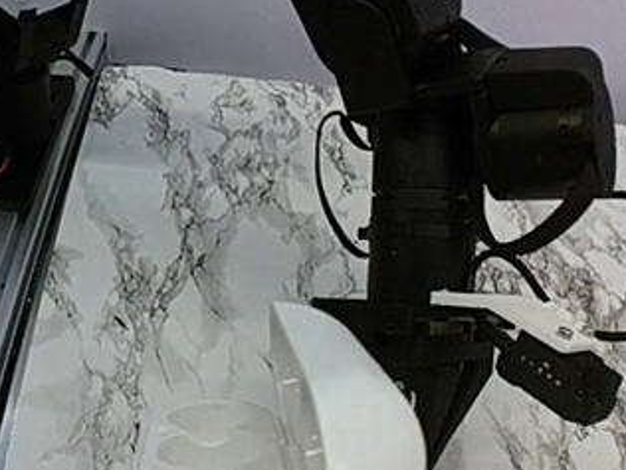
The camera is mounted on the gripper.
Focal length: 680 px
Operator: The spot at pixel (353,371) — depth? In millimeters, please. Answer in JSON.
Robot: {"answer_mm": 84}
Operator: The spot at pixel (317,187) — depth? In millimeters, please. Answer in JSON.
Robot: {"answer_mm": 569}
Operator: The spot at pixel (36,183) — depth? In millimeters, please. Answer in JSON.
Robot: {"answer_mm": 501}
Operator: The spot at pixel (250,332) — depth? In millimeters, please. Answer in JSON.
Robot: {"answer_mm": 437}
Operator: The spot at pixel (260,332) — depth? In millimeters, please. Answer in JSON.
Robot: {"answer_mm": 439}
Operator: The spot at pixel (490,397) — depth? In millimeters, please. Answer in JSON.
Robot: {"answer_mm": 435}
